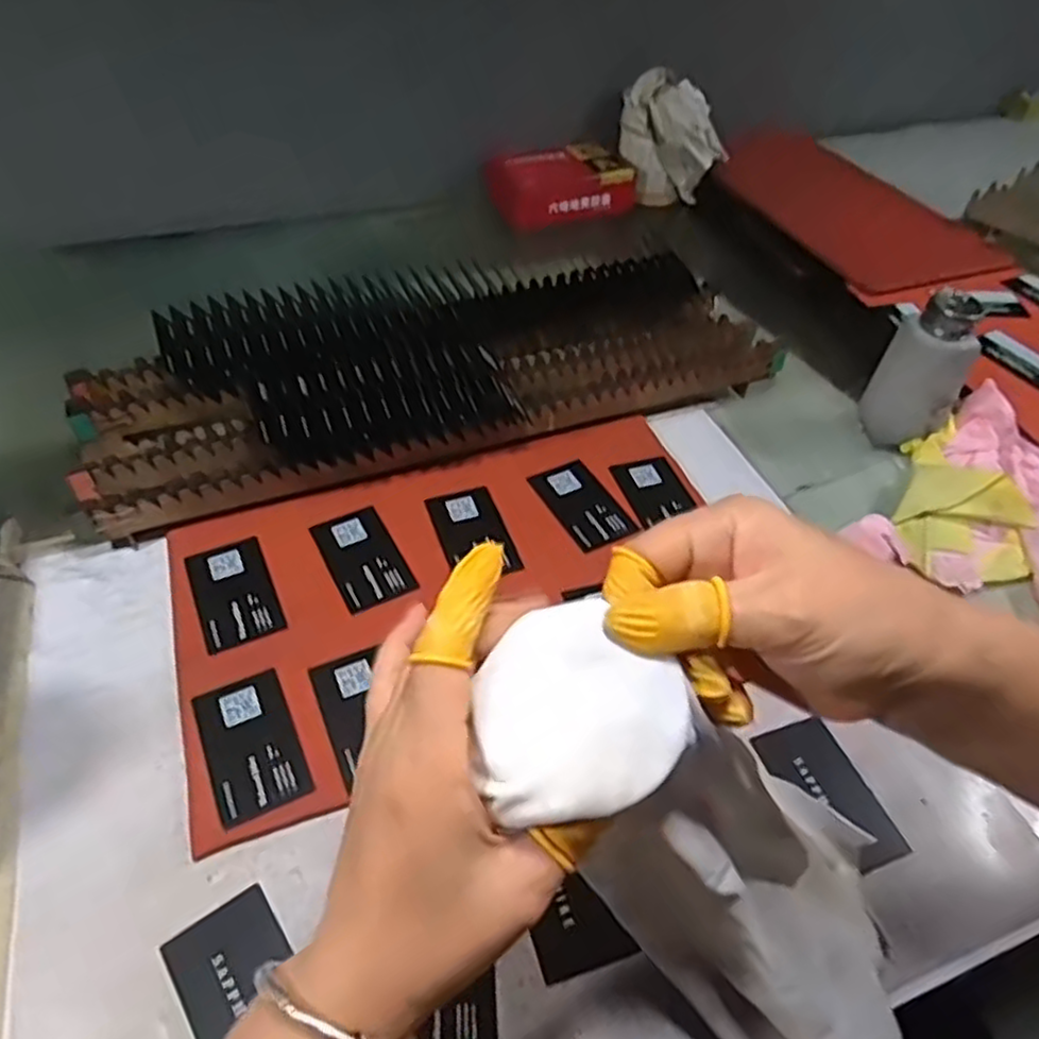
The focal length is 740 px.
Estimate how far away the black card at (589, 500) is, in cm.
56.8
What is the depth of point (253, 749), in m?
0.424
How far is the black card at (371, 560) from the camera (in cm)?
52.3
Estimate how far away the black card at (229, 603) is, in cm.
49.7
